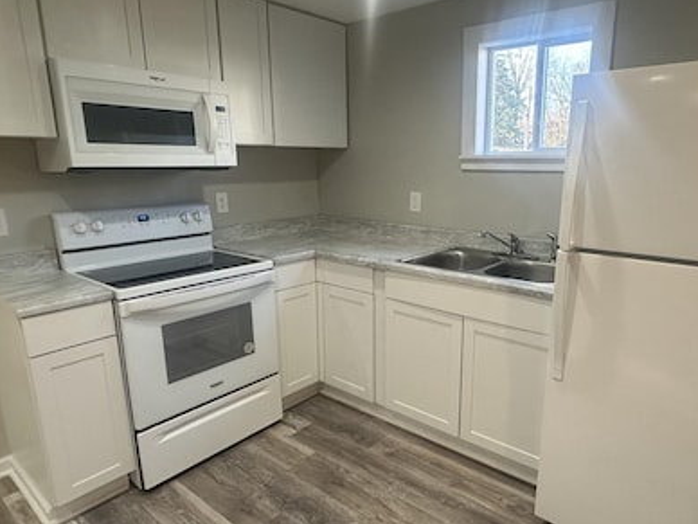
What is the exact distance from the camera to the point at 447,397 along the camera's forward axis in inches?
85.9

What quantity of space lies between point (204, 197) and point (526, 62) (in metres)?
1.95

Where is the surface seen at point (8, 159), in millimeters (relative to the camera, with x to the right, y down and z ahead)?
(-1447, -440, 2149)

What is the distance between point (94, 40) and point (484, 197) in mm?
1974

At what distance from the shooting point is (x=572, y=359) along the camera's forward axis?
1.53 m

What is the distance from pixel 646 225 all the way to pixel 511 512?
1.28m

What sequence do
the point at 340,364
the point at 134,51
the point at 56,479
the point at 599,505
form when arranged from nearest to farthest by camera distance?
the point at 599,505 → the point at 56,479 → the point at 134,51 → the point at 340,364

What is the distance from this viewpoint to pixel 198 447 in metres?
2.22

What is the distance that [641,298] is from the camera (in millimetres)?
1351

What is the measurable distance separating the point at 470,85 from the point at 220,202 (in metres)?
1.62

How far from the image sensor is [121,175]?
2.49m

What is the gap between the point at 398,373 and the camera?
2377 millimetres

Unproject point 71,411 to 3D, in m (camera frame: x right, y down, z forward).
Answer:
(-1.04, 0.57, 1.86)

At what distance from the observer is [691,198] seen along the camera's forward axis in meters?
1.22

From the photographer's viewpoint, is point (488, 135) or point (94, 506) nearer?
point (94, 506)

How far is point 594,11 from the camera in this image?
6.66 feet

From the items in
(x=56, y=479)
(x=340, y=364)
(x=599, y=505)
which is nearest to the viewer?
(x=599, y=505)

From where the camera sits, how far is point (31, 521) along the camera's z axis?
6.44 ft

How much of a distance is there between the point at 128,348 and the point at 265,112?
1485 millimetres

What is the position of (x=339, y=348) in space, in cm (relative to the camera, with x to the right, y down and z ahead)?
(-4, 49, 266)

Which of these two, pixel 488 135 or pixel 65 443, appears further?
pixel 488 135

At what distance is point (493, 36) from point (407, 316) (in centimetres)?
150

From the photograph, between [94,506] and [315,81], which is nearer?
[94,506]
